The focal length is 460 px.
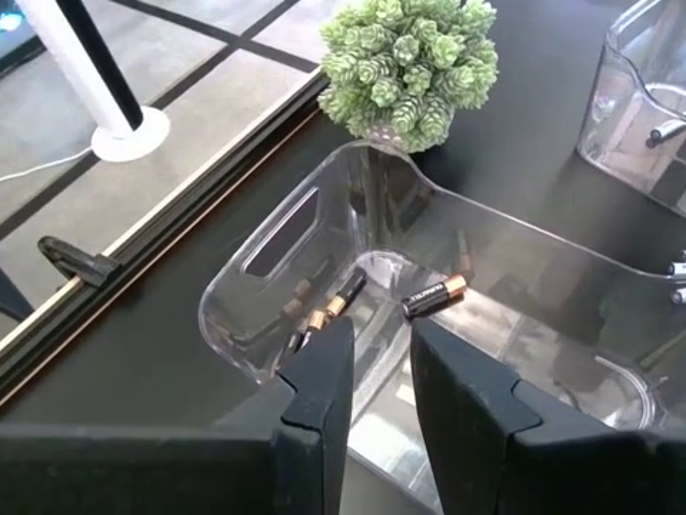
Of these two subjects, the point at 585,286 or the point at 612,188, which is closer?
the point at 585,286

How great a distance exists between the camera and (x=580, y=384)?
0.297 m

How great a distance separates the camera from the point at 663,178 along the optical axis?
0.364 m

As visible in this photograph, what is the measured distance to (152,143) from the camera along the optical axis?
176.6 centimetres

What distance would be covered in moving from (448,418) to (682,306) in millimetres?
220

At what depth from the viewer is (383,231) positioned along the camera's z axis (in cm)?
34.0

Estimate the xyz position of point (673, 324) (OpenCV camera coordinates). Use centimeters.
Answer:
(17.5, 3.5, 24.3)

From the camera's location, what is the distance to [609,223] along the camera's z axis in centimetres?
36.9

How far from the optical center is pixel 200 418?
31.3 cm

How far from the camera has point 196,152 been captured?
5.649 ft

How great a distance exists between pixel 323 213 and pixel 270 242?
0.158 feet

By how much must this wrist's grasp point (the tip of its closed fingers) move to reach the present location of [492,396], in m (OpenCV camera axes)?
(0.012, 0.000, -0.042)

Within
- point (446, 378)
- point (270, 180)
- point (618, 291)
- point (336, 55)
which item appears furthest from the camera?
point (270, 180)

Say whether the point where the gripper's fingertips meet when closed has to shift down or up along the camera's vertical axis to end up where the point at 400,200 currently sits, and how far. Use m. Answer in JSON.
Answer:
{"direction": "up", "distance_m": 0.057}

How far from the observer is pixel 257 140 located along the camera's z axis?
0.444 metres

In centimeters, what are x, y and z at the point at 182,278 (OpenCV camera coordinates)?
(-13.3, 1.7, 38.2)

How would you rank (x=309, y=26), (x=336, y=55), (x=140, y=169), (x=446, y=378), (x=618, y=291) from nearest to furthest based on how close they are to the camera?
(x=446, y=378) → (x=618, y=291) → (x=336, y=55) → (x=140, y=169) → (x=309, y=26)

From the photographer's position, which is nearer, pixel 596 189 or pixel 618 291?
pixel 618 291

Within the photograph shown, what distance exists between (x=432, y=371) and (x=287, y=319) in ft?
0.845

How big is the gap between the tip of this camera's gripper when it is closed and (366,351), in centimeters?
22.1

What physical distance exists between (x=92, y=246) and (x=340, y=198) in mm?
1461

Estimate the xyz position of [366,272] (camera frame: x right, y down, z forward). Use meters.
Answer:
(0.018, 0.012, 0.363)

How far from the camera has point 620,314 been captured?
0.861 ft

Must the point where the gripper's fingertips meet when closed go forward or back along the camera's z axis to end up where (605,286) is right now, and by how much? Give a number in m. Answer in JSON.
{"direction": "forward", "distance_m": 0.147}

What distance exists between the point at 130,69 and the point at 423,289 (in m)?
2.222

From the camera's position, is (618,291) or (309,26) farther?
(309,26)

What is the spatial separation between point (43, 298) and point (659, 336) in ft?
5.254
